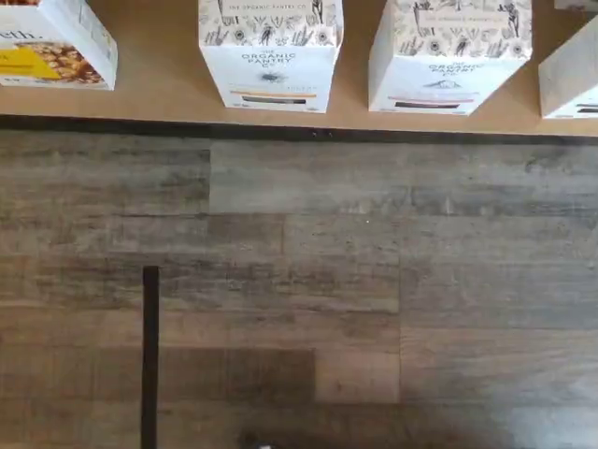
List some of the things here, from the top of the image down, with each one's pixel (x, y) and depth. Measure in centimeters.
1. white organic pantry box: [44, 43]; 53.3 cm
2. white organic pantry box: [263, 54]; 50.4 cm
3. white organic pantry box: [428, 56]; 49.4 cm
4. white organic pantry box: [568, 78]; 59.9 cm

